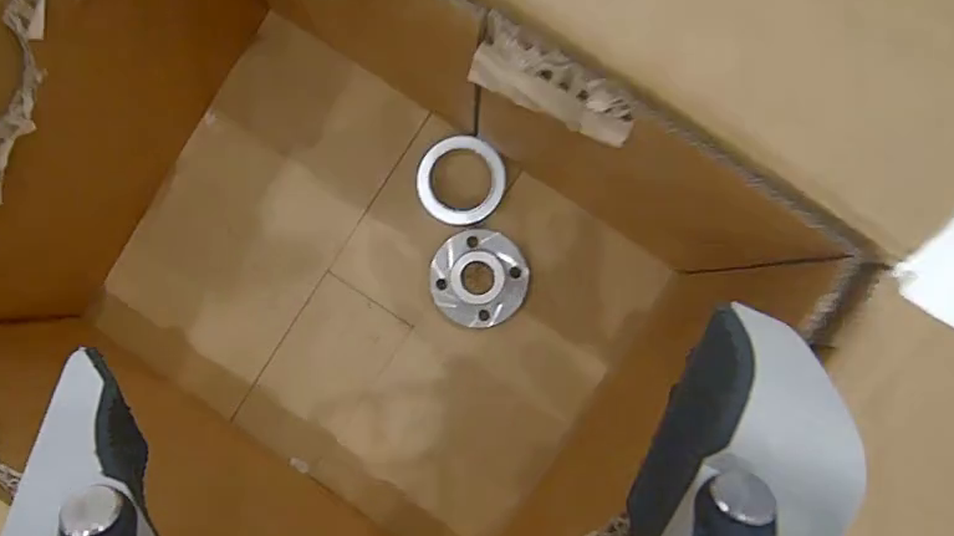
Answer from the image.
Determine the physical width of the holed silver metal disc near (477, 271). about 5.6 centimeters
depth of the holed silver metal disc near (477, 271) about 34.9 centimeters
